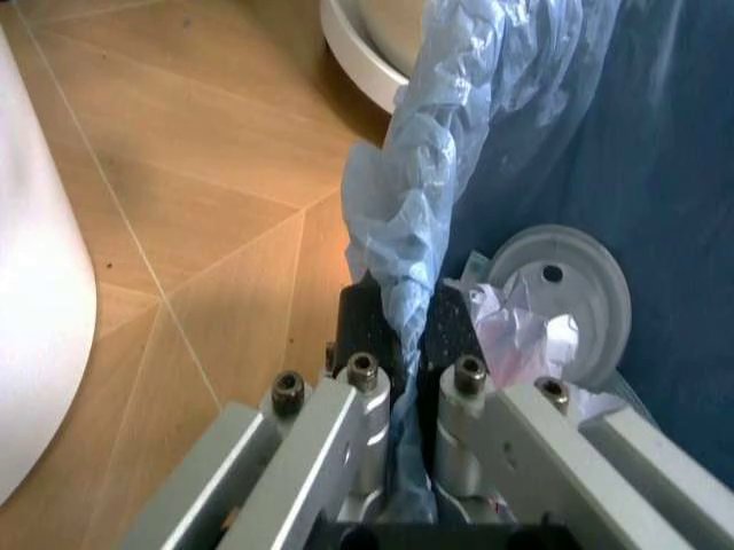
Depth reading at the spot at <632, 56>?
A. 2.1 inches
B. 4.5 inches
C. 3.0 inches
D. 6.5 inches
D. 6.5 inches

distance from camera to the spot at <186, 334>?
A. 16.5 inches
B. 8.8 inches
A. 16.5 inches

Say the depth of the spot at <129, 366>.
A. 15.3 inches
B. 29.4 inches
A. 15.3 inches

Which is nearest the camera out of the spot at <26, 480> and the spot at <540, 215>?
A. the spot at <26, 480>
B. the spot at <540, 215>
B. the spot at <540, 215>

From where the camera stands, is the spot at <185, 291> or the spot at <522, 248> closer?
A. the spot at <185, 291>
B. the spot at <522, 248>
B. the spot at <522, 248>

Find the real distance, not the image one, between the spot at <26, 480> and the spot at <186, 334>.
A. 10.7 inches
B. 18.0 inches
C. 6.3 inches
D. 3.7 inches
C. 6.3 inches

I'd like to know the distance between the spot at <185, 291> and the spot at <522, 248>.
A. 3.6 inches
B. 29.8 inches
C. 14.7 inches
D. 7.3 inches
C. 14.7 inches

